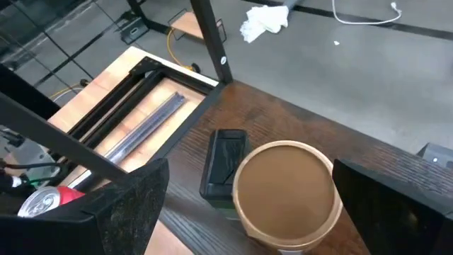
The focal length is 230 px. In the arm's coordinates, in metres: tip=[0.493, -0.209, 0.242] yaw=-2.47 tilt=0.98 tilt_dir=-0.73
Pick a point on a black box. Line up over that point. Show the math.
Black box: at (223, 162)
Spot straight below the gripper: (260, 186)
Error right in the picture ≈ -0.030 m
Error up in the picture ≈ 0.031 m
Picture right, in the arm's axes = (cos(yaw), sin(yaw)) = (cos(-2.47), sin(-2.47)) = (-0.783, -0.622)
Picture up, in the arm's axes = (-sin(yaw), cos(yaw)) = (0.622, -0.783)
Move = error right × picture right + error up × picture up = -0.030 × (-0.783, -0.622) + 0.031 × (0.622, -0.783) = (0.043, -0.006) m
New position = tip + move = (0.493, -0.209) + (0.043, -0.006) = (0.536, -0.215) m
Distance to move = √(0.043² + (-0.006)²) = 0.043 m
Lined up before moving (within 0.02 m)? 0.043 ≥ 0.02, so no
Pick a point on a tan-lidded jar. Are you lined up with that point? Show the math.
Tan-lidded jar: at (283, 191)
Spot straight below the gripper: (260, 186)
Error right in the picture ≈ 0.013 m
Error up in the picture ≈ -0.004 m
Picture right, in the arm's axes = (cos(yaw), sin(yaw)) = (cos(-2.47), sin(-2.47)) = (-0.783, -0.622)
Picture up, in the arm's axes = (-sin(yaw), cos(yaw)) = (0.622, -0.783)
Move = error right × picture right + error up × picture up = 0.013 × (-0.783, -0.622) + (-0.004) × (0.622, -0.783) = (-0.013, -0.005) m
New position = tip + move = (0.493, -0.209) + (-0.013, -0.005) = (0.480, -0.214) m
Distance to move = √((-0.013)² + (-0.005)²) = 0.014 m
Lined up (within 0.02 m)? 0.014 < 0.02, so yes
